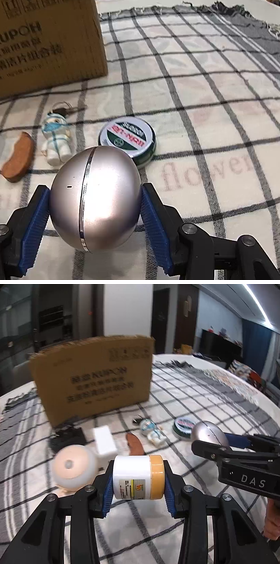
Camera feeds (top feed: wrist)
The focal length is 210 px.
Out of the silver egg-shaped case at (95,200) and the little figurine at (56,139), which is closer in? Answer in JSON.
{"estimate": "silver egg-shaped case"}

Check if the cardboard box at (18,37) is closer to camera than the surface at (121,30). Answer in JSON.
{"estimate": true}

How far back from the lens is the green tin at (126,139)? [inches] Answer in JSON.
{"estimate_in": 6.9}

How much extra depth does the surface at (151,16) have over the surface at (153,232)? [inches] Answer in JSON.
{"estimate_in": 12.8}

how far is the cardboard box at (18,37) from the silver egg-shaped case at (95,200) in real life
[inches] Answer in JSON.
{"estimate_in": 8.0}

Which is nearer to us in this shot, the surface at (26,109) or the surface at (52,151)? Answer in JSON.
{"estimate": "surface at (52,151)"}

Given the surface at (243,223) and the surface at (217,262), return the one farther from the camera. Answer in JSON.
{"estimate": "surface at (243,223)"}

